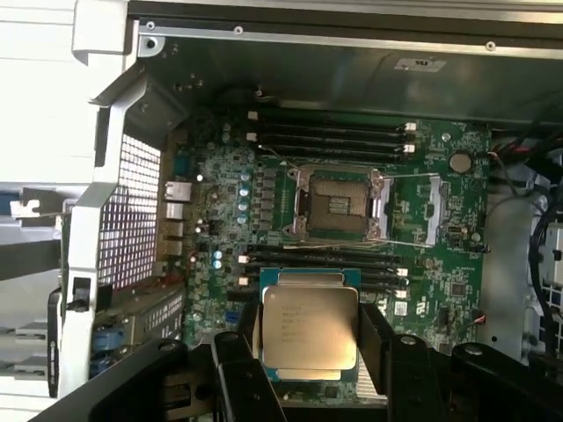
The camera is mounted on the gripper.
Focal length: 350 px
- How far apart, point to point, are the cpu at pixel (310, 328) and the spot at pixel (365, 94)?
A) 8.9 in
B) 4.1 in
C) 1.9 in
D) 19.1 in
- A) 8.9 in
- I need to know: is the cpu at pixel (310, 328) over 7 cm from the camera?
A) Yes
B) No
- A) Yes
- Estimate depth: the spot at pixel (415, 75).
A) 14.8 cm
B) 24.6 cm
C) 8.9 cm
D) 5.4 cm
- B) 24.6 cm
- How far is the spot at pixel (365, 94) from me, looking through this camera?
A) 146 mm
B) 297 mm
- B) 297 mm
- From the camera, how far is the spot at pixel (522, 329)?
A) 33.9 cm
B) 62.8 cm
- A) 33.9 cm
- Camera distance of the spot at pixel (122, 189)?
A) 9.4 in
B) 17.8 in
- A) 9.4 in
